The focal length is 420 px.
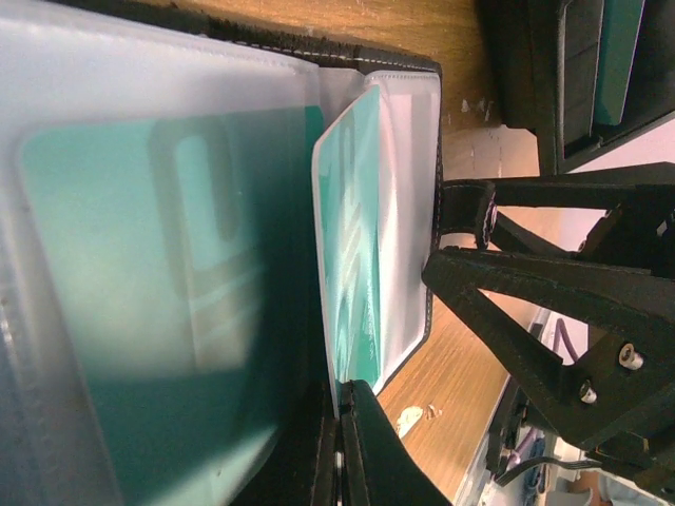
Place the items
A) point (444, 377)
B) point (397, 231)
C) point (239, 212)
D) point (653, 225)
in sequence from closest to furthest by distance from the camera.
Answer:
1. point (239, 212)
2. point (397, 231)
3. point (653, 225)
4. point (444, 377)

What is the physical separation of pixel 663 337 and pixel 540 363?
4.3cm

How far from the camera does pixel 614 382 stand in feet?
0.412

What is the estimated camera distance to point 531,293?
0.125m

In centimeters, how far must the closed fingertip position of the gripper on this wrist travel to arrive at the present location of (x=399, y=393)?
7.5

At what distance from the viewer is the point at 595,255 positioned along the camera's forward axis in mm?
161

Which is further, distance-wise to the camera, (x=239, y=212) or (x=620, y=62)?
(x=620, y=62)

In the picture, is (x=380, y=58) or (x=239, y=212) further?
(x=380, y=58)

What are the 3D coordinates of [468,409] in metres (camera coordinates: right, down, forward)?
(0.090, 0.103, 0.278)

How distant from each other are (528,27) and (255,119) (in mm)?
131

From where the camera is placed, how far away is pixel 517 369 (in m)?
0.145

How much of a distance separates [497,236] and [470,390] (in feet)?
0.453

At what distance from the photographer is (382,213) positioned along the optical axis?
10.7 centimetres

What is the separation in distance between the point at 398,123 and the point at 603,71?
0.120 metres

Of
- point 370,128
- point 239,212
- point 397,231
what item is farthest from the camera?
point 397,231

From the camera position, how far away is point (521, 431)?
1.395ft

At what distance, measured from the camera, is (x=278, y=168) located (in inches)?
2.82

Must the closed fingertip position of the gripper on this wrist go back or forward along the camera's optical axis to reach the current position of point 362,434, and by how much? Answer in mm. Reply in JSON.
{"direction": "back", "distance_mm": 29}

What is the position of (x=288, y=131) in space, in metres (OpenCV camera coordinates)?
(-0.008, -0.022, 0.073)

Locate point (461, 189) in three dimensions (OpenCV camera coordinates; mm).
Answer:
(47, -26, 155)

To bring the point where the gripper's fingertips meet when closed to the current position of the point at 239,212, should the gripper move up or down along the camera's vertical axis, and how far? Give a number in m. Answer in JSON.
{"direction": "up", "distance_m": 0.041}

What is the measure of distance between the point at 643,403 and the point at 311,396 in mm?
102

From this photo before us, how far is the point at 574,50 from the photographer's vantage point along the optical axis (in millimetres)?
151

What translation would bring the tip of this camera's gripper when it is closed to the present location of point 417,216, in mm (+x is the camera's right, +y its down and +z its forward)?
(25, -47, 37)

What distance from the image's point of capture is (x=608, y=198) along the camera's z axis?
0.148 meters

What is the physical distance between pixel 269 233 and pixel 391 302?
2.47 inches
